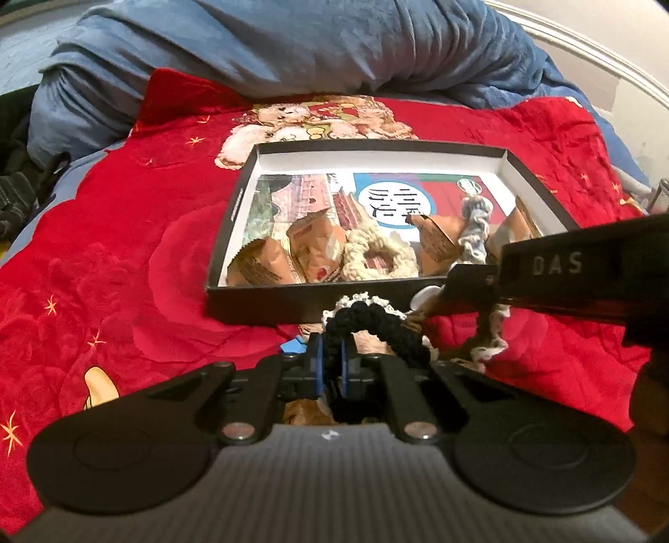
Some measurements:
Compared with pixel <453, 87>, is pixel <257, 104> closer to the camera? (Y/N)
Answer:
Y
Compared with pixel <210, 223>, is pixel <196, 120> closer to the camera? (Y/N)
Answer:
N
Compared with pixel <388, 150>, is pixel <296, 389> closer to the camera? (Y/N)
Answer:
Y
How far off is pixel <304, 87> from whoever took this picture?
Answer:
Approximately 54 cm.
